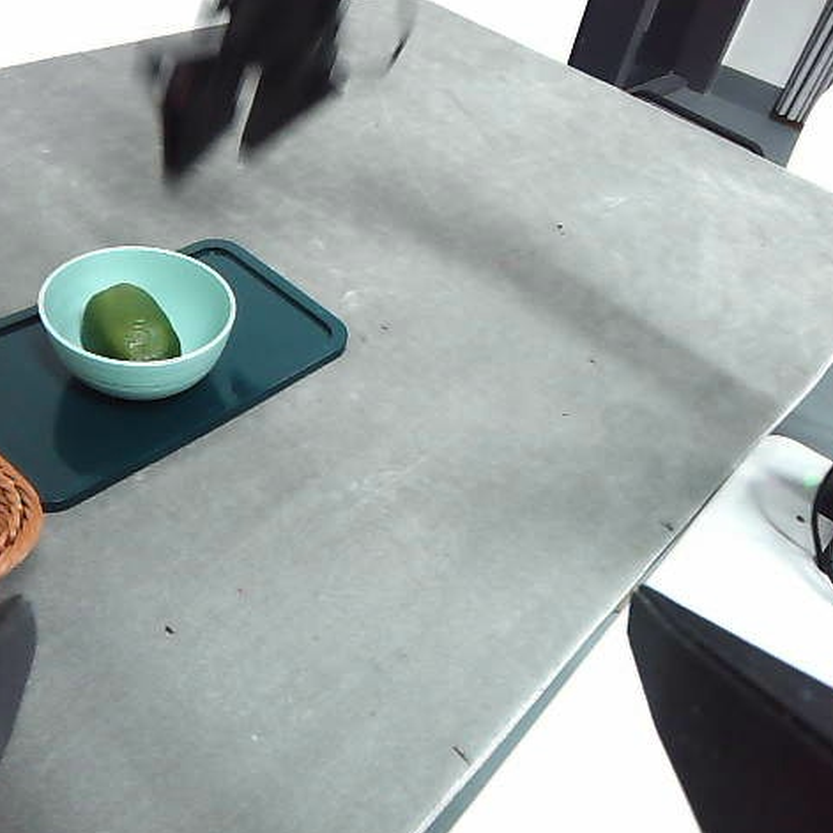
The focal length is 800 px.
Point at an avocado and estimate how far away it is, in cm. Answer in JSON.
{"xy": [129, 324], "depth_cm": 51.4}
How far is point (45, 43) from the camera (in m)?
0.870
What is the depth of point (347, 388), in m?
0.576
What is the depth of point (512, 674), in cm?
43.2
